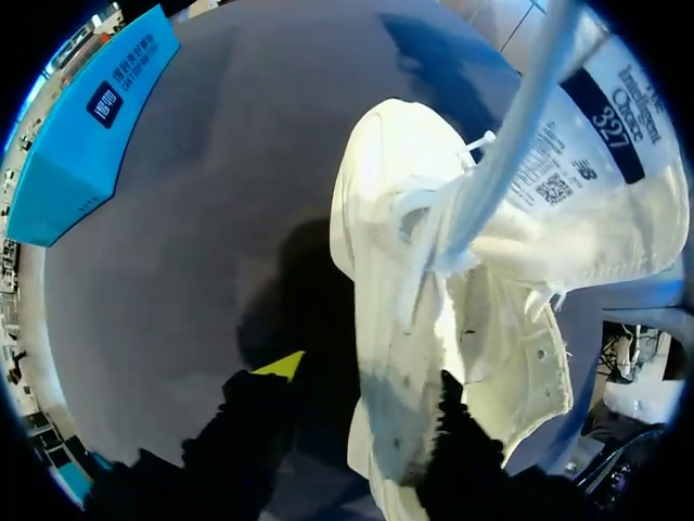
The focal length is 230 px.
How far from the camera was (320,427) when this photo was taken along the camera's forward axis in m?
0.143

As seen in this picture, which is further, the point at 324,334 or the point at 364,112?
the point at 364,112

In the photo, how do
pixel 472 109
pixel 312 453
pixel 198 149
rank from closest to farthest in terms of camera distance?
pixel 312 453 < pixel 198 149 < pixel 472 109

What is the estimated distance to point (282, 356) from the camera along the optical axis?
0.148 metres

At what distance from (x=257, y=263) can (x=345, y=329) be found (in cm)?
7.7

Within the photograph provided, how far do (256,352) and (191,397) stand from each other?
8.4cm

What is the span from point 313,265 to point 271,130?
0.126 metres

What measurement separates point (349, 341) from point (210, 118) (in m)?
0.246

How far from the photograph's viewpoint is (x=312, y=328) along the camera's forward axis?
15.2 centimetres

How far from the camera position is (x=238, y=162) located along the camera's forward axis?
0.536ft

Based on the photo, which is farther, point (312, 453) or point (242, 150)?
point (242, 150)

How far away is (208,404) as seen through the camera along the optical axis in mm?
138

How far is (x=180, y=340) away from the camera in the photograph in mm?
144

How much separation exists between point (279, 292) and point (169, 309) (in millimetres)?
101

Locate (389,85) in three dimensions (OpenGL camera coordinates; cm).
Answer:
(4.7, 19.1, -18.4)

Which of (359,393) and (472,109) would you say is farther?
(472,109)

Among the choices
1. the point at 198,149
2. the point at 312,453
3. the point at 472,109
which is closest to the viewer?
the point at 312,453

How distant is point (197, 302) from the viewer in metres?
0.149

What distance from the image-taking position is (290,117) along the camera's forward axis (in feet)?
0.562

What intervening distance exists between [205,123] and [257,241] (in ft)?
0.490

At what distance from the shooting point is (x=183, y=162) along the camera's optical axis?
161 millimetres

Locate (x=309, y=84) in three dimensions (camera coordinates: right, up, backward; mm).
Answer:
(-36, 185, -178)

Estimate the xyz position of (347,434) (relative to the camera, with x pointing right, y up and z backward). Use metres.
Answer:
(0.002, -0.131, -0.143)
